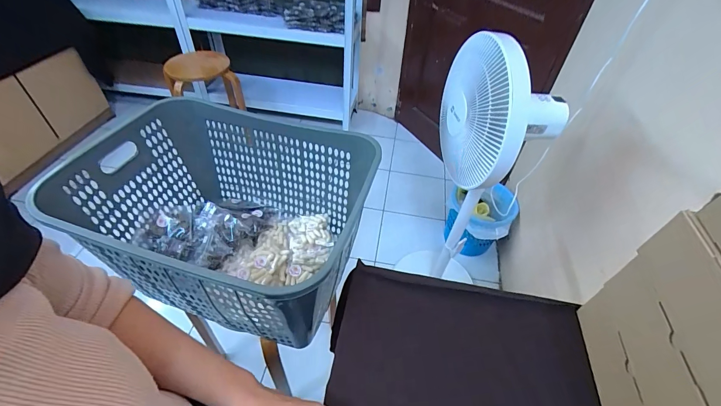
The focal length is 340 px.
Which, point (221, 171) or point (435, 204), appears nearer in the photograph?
point (221, 171)

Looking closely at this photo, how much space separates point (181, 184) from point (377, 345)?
0.714 m

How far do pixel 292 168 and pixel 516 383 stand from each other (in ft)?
2.211

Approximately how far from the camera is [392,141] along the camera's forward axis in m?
2.216

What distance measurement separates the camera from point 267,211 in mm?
987

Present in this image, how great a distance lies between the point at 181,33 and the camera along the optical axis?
1736 mm

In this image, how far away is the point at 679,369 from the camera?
332mm

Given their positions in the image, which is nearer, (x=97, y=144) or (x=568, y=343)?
(x=568, y=343)

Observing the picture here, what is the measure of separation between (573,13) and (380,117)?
131.6cm

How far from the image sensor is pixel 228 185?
0.991 meters

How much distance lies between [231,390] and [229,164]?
71.5 centimetres

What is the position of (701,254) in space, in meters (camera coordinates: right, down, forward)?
(0.326, 0.049, 0.327)

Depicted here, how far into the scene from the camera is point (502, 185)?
1517 mm

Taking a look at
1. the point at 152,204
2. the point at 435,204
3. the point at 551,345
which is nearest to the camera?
the point at 551,345

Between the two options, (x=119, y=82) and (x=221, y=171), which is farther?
(x=119, y=82)

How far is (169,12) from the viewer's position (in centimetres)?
170.3

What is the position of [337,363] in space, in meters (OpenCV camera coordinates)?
(-0.030, 0.213, 0.453)

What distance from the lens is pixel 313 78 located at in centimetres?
220.0

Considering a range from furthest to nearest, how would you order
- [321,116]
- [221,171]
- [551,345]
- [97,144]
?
1. [321,116]
2. [221,171]
3. [97,144]
4. [551,345]

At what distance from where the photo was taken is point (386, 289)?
0.518 m

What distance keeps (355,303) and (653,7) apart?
84.8 cm

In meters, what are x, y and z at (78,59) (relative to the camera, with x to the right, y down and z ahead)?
(-1.499, -0.764, 1.816)

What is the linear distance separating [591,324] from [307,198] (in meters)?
0.697
